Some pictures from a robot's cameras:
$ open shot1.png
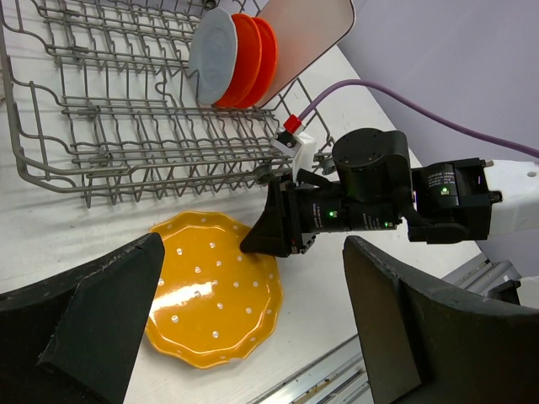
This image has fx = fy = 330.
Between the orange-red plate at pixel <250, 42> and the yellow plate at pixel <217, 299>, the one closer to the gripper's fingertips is the yellow plate.
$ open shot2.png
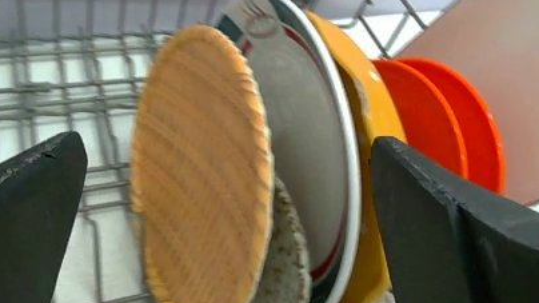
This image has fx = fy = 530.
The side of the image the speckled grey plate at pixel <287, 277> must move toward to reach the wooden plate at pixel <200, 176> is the left.
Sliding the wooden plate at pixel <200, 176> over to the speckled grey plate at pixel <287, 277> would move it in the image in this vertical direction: down.
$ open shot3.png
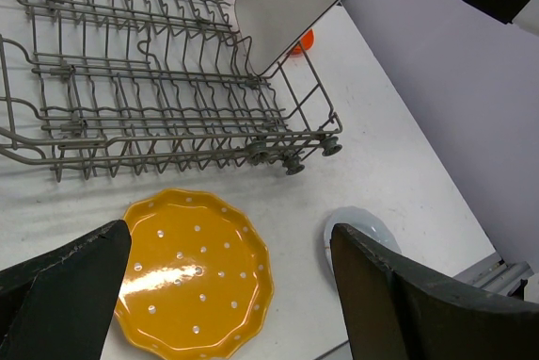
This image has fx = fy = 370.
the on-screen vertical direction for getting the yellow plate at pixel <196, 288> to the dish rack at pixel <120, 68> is up
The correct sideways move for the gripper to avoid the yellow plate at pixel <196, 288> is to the right.
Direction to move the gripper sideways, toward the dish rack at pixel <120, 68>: left.
